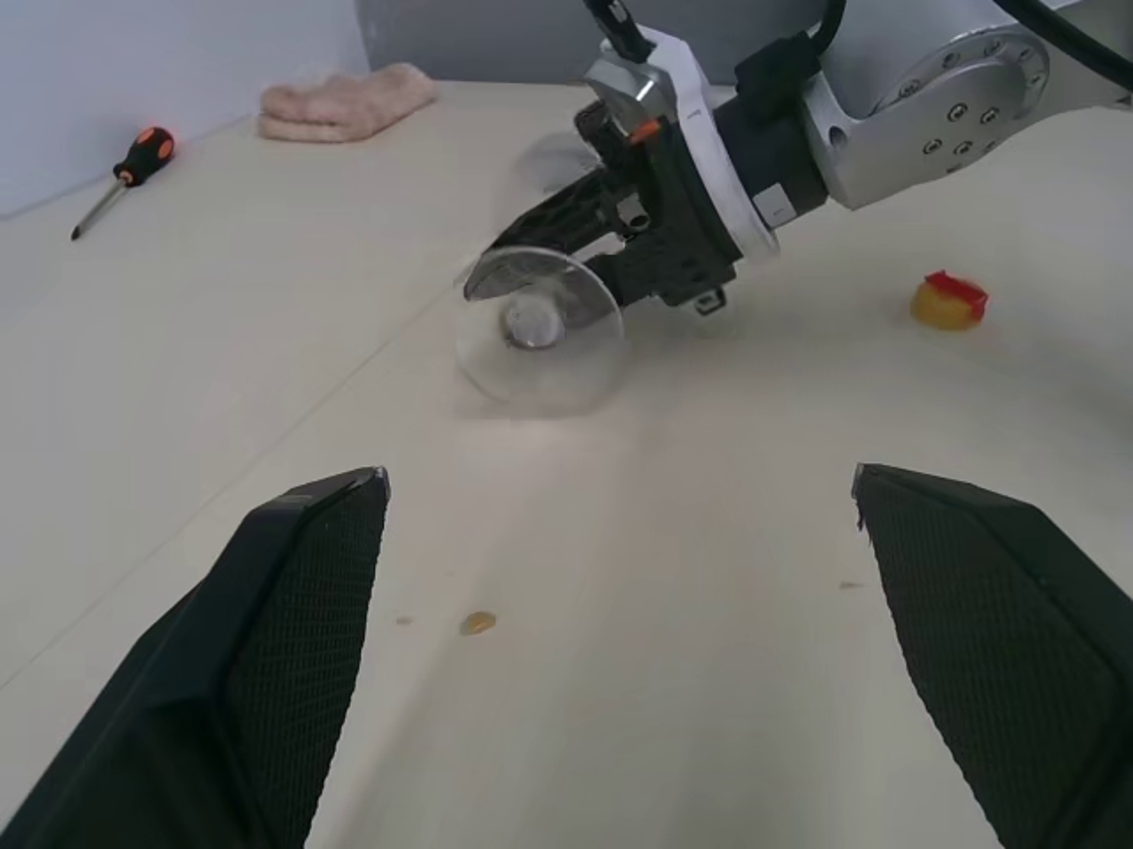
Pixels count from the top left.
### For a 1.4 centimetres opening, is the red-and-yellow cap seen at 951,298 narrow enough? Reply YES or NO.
NO

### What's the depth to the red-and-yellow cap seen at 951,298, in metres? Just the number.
0.309

